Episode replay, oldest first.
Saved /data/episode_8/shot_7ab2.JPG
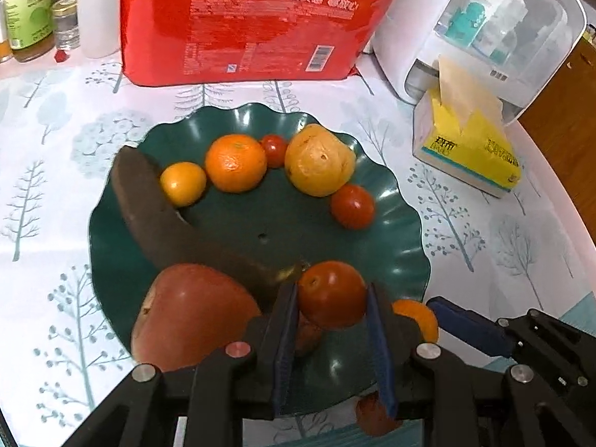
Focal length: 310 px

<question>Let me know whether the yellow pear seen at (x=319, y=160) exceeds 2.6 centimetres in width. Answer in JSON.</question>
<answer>{"result": true}</answer>
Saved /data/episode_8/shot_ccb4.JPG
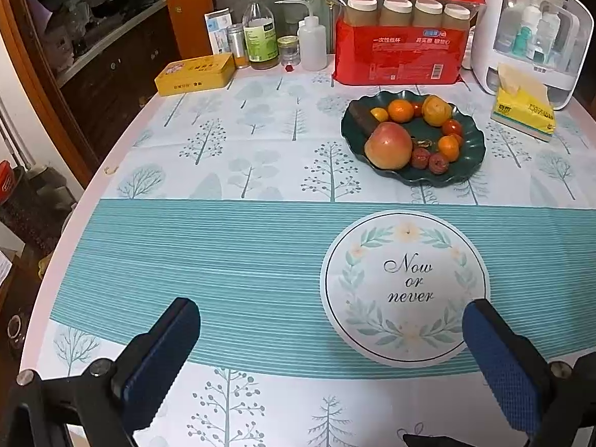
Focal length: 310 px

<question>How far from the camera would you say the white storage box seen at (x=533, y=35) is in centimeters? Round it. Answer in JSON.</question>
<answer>{"result_cm": 52}</answer>
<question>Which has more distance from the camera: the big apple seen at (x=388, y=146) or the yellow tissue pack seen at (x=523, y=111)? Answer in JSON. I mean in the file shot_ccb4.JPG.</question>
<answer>{"result": "yellow tissue pack"}</answer>
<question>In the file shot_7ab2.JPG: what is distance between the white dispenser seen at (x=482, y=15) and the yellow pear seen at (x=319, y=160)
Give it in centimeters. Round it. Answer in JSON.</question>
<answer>{"result_cm": 37}</answer>
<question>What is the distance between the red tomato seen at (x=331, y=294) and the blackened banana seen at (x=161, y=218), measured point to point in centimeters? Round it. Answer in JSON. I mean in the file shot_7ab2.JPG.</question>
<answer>{"result_cm": 12}</answer>
